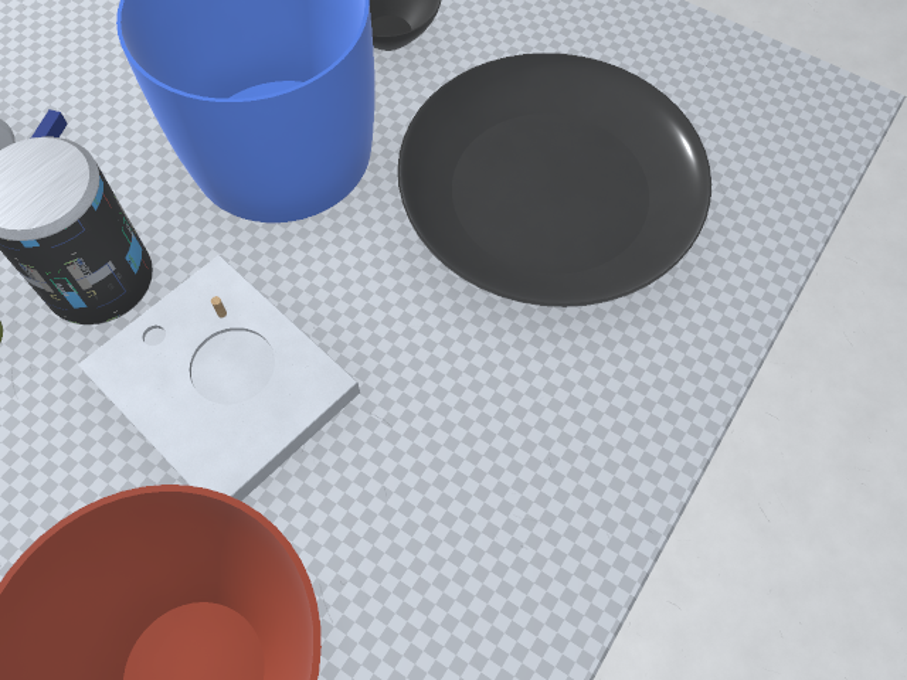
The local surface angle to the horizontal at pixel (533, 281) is 20°.
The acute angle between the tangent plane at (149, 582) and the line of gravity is 30°.
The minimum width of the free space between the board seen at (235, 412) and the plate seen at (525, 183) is 9.7 cm.
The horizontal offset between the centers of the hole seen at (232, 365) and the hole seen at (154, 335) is 5.7 cm.
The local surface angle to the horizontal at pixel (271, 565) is 67°.
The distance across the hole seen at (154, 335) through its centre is 1.5 cm.
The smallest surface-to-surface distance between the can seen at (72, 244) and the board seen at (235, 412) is 1.7 cm.
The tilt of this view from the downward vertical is 27°.
